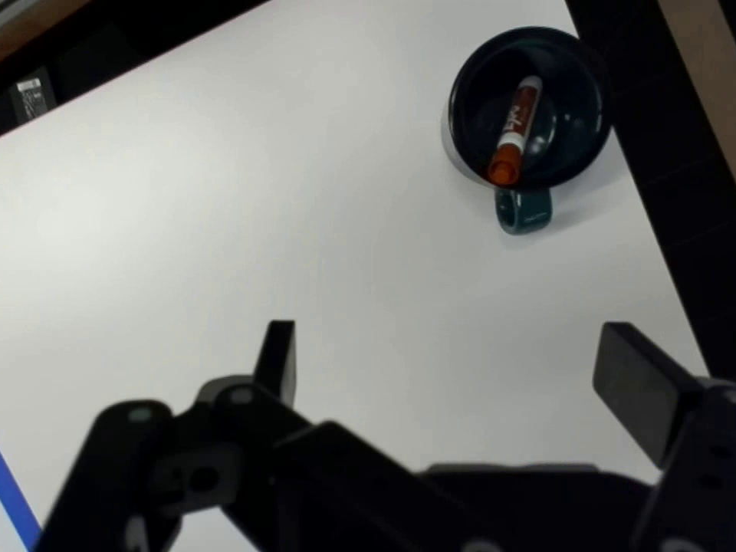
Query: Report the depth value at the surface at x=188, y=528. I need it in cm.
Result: 51.4 cm
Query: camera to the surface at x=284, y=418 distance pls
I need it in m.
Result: 0.107 m
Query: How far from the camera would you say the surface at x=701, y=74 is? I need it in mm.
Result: 1177 mm
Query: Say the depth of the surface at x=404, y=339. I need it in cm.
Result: 48.9 cm
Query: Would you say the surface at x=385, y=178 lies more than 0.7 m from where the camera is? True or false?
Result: false
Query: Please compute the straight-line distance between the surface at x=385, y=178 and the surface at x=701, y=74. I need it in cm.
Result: 102.1 cm
